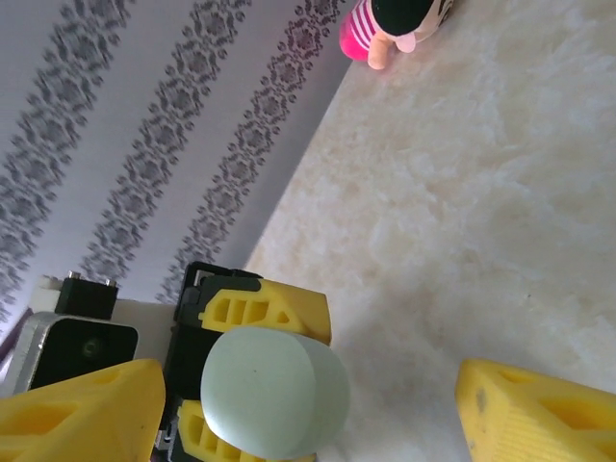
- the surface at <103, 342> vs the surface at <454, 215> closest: The surface at <103, 342>
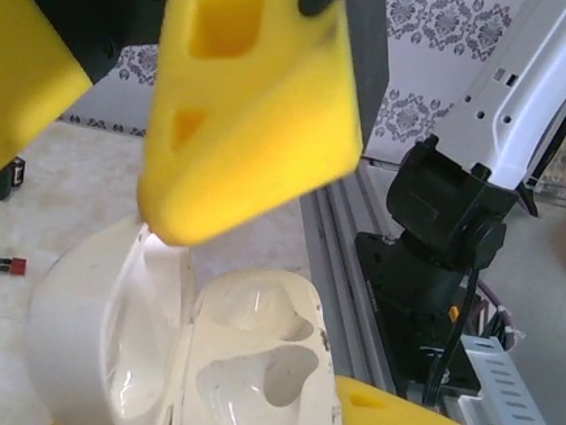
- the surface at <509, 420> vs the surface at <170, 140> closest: The surface at <170, 140>
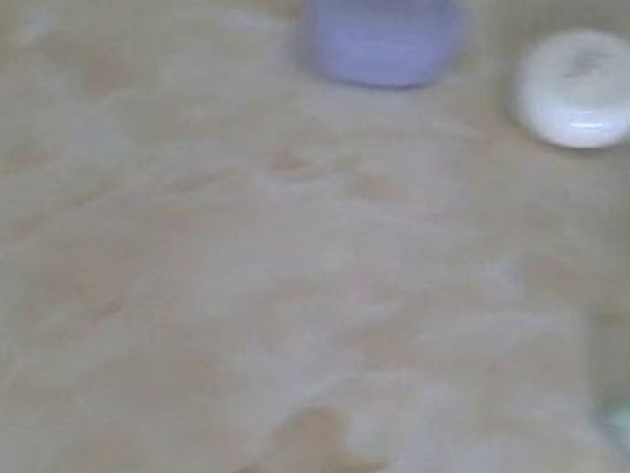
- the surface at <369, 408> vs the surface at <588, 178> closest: The surface at <369, 408>
